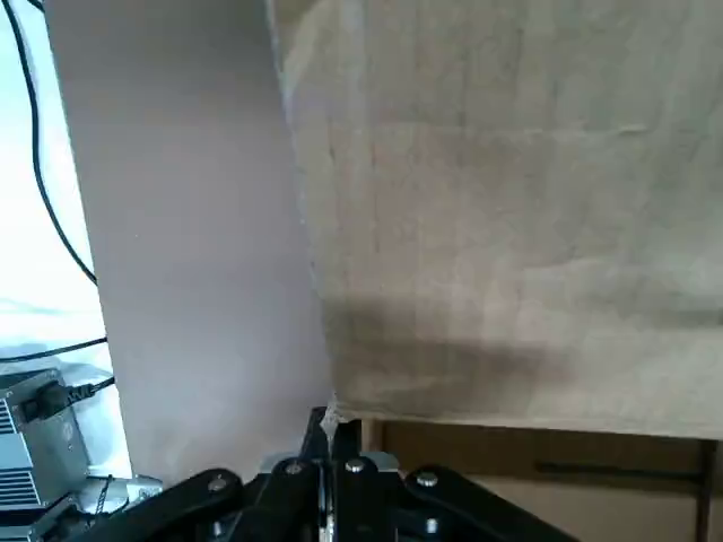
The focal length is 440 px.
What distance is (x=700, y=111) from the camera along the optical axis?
98 millimetres

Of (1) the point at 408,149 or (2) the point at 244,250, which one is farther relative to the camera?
(2) the point at 244,250

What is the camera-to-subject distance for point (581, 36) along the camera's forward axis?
3.69 inches

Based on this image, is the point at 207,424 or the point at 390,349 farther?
the point at 207,424

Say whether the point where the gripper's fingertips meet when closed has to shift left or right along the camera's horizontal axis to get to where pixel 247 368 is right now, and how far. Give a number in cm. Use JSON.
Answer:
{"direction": "left", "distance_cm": 9.4}

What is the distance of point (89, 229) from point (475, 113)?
397mm

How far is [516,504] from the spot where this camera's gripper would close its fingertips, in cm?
16.6

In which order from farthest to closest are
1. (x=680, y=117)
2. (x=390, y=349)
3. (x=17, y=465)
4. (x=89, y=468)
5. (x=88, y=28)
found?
(x=89, y=468)
(x=17, y=465)
(x=88, y=28)
(x=390, y=349)
(x=680, y=117)

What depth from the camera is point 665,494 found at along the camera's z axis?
263mm

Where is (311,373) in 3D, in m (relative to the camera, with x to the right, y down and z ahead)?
(-0.044, 0.086, 0.376)

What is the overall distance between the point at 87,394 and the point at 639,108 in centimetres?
47.7

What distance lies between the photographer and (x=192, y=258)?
1.240 ft

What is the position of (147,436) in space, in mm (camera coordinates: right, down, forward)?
(-211, 160, 424)

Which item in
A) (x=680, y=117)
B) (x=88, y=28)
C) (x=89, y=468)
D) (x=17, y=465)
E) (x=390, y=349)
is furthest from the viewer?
(x=89, y=468)

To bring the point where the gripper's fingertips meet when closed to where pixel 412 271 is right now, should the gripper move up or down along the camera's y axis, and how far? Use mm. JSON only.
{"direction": "up", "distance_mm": 55}

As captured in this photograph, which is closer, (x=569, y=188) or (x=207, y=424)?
(x=569, y=188)

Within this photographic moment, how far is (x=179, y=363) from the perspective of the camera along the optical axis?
402 millimetres

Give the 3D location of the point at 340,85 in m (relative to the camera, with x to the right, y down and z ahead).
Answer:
(-0.005, -0.044, 0.102)

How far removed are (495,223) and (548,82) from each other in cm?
3.4

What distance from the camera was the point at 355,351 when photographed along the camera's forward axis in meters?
0.13

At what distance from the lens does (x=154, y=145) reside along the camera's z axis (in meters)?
0.36

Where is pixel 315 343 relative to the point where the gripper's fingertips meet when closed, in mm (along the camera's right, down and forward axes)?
(-31, 5, 214)

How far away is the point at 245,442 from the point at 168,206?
224 millimetres

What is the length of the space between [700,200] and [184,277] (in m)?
0.37

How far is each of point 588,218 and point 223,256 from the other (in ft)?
1.03

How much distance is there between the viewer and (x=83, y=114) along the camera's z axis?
0.37 m

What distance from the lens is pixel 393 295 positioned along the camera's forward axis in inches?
4.87
